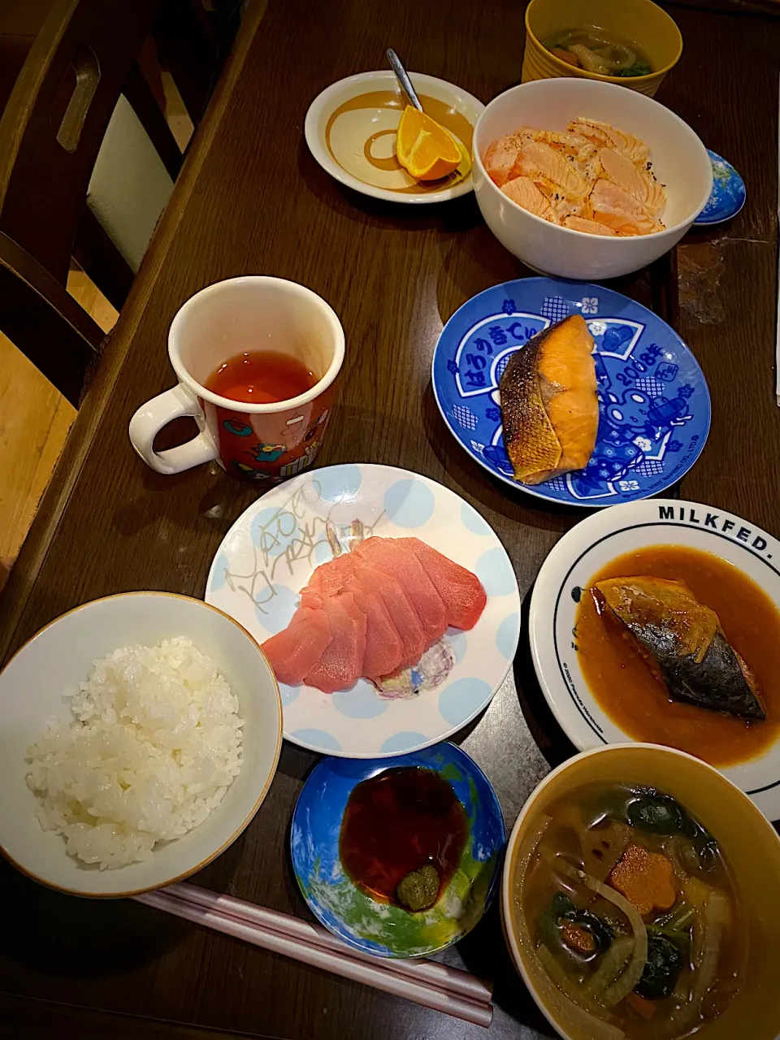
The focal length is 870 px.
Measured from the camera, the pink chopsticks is 407 mm away.
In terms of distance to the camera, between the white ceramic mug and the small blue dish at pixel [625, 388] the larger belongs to the small blue dish.
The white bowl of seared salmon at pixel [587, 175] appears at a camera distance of 599 mm.
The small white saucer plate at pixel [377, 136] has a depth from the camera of 645 mm.
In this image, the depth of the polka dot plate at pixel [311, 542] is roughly 496 mm.
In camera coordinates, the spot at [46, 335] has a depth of 561 mm.
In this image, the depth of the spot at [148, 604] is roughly 412 mm.
